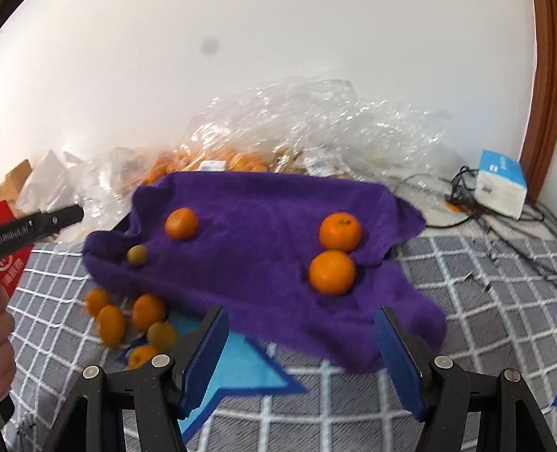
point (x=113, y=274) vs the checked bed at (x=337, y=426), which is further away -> Point (x=113, y=274).
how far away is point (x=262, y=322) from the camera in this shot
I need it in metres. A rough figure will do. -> 0.18 m.
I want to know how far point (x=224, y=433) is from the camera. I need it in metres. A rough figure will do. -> 0.13 m.
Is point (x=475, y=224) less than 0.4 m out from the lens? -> Yes.
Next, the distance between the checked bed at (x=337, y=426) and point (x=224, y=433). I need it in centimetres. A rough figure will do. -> 8 cm.
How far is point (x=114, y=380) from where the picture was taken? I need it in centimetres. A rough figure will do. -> 6 cm.
